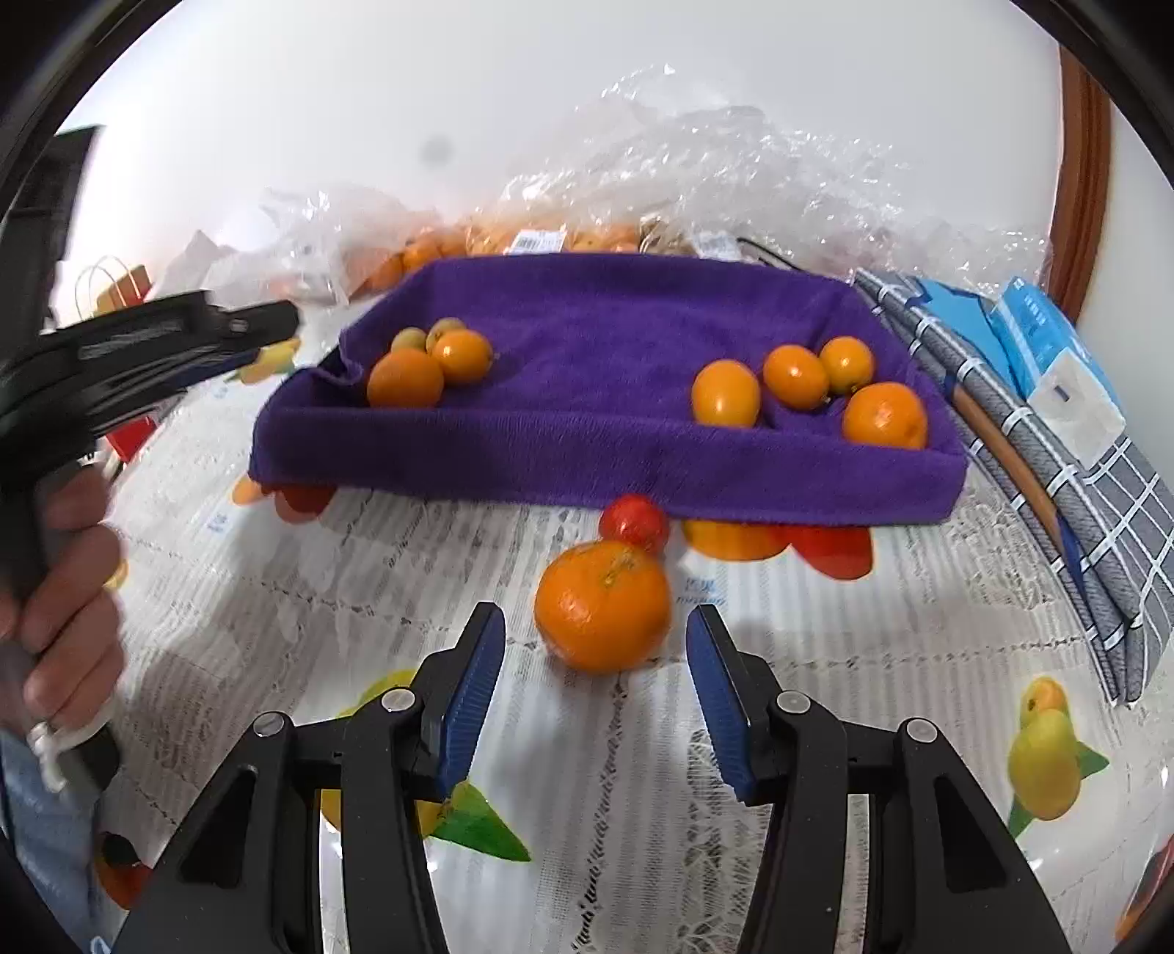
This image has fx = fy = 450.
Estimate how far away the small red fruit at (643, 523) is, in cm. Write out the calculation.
Actual span ≈ 2.4 cm
Edges: (603, 511), (669, 531)
Span in the image = √((669 − 603)² + (531 − 511)²) = 69 px
Distance from the camera = focal length × actual span / span in the image = 450 × 2.4 / 69 = 15.7 cm
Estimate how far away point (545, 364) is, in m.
0.247
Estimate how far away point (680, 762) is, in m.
0.114
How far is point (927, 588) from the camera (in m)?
0.145
